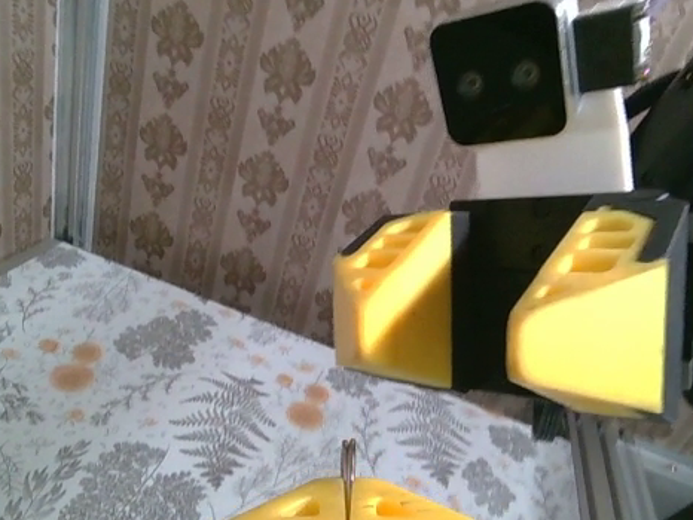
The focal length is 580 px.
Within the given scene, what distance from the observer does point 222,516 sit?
0.473 m

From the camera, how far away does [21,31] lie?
64.4cm

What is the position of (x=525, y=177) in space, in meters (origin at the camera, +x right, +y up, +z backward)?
(0.060, 0.027, -0.197)

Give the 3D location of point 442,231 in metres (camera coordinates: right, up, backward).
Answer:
(0.029, 0.009, -0.178)

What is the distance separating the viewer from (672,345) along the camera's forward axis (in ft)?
0.429

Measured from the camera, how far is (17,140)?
690 mm

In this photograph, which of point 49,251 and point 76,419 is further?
point 49,251

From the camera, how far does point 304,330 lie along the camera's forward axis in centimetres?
80.9

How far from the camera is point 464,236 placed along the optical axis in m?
0.194

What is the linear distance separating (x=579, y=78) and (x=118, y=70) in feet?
2.242

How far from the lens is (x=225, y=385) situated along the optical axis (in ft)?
2.019

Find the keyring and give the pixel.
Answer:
(348, 473)

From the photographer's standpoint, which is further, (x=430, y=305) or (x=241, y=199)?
(x=241, y=199)

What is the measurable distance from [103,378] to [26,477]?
0.443 feet

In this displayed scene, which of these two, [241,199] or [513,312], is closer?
[513,312]

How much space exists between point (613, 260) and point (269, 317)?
70.8cm

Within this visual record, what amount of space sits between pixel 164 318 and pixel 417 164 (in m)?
0.351

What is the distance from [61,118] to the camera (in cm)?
74.4
